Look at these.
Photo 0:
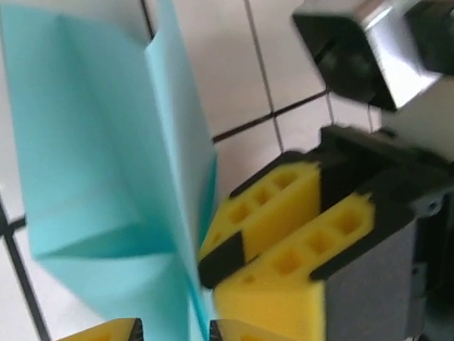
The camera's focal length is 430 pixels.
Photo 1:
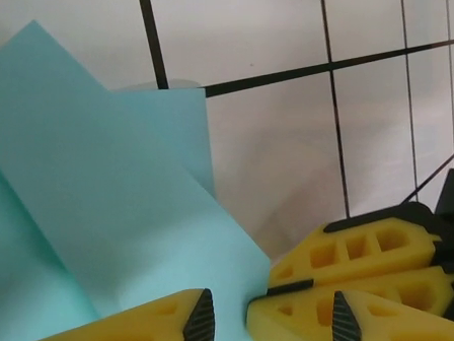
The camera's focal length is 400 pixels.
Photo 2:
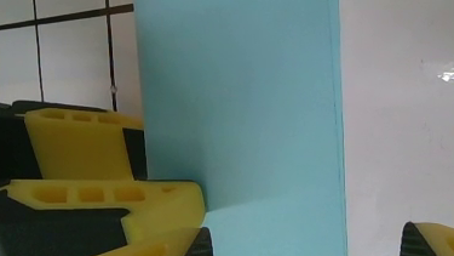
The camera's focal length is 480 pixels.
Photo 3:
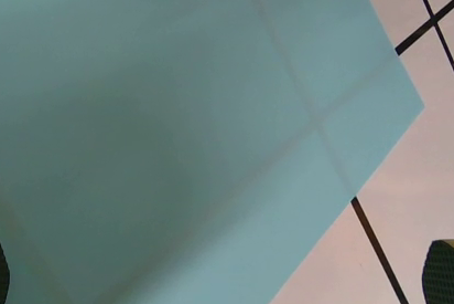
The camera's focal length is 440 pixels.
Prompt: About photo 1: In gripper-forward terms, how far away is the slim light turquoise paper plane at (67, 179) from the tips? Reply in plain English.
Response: The approach depth from the fingertips to the slim light turquoise paper plane at (67, 179) is about 19 mm.

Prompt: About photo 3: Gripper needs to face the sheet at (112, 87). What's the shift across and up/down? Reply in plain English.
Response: To line the gripper up with the sheet at (112, 87), it should move 28 mm left and 23 mm up.

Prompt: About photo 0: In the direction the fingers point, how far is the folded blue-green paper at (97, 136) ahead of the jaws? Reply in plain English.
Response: The approach-axis offset between the TCP and the folded blue-green paper at (97, 136) is 97 mm.

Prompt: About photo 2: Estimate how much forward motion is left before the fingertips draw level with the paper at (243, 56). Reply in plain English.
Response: The axial distance from the jaws to the paper at (243, 56) is 90 mm.

